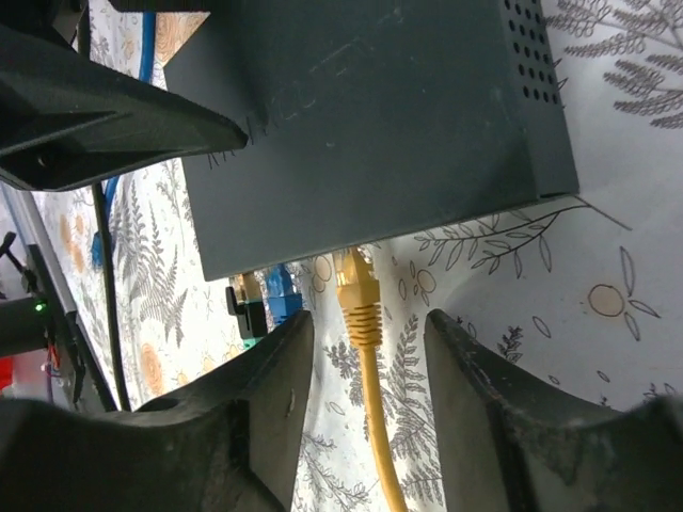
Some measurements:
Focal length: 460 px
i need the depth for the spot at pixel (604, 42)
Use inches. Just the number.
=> 4.1
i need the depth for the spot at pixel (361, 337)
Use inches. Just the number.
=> 6.0
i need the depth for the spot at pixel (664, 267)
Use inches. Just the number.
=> 3.9
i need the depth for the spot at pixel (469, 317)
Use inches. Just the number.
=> 5.5
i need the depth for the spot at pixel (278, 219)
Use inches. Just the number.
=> 6.5
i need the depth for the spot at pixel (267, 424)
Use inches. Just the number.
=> 3.2
